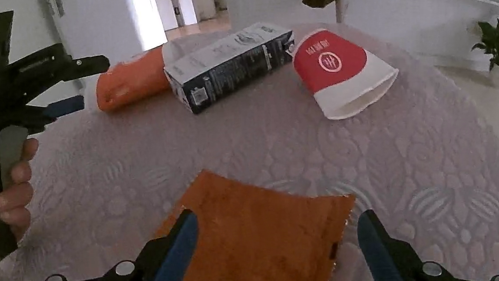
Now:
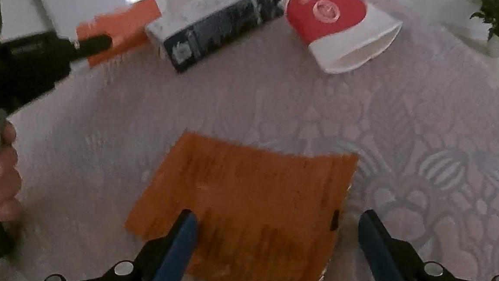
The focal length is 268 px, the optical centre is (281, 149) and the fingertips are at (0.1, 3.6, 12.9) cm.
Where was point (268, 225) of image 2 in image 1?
[276, 254]
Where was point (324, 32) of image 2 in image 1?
[328, 82]
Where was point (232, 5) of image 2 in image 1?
[245, 52]
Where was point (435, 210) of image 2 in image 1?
[423, 240]
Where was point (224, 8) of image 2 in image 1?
[238, 55]
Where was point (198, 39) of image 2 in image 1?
[214, 84]
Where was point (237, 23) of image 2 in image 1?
[250, 70]
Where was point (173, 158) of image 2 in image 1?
[192, 193]
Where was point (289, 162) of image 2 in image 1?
[295, 200]
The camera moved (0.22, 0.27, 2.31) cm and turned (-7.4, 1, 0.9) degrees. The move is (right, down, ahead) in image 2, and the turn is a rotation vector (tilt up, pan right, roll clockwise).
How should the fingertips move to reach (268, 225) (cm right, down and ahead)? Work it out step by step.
Same point in image 1: (276, 254)
Lens distortion: too large to triangulate
Estimated depth ≈ 12.2 cm
Right of the camera = (x − centre x) × depth ÷ focal length = (268 − 281) × 12.2 ÷ 268 = -0.6 cm
Down from the camera = (y − centre y) × depth ÷ focal length = (225 − 149) × 12.2 ÷ 268 = 3.5 cm
Offset = (right, down, depth) − fingertips = (-0.6, 3.5, 12.2) − (0.1, 3.6, 12.9) = (-0.7, -0.1, -0.7) cm
Is that point where the fingertips would close? yes
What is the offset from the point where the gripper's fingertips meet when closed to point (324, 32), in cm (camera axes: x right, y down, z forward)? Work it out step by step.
Same point in image 1: (328, 82)
Lens distortion: too large to triangulate
Estimated depth ≈ 17.3 cm
Right of the camera ≈ 3.0 cm
Down from the camera ≈ -8.2 cm
Offset = (right, down, depth) − fingertips = (3.0, -8.2, 17.3) − (0.1, 3.6, 12.9) = (2.9, -11.8, 4.4) cm
Is that point where the fingertips would close? no
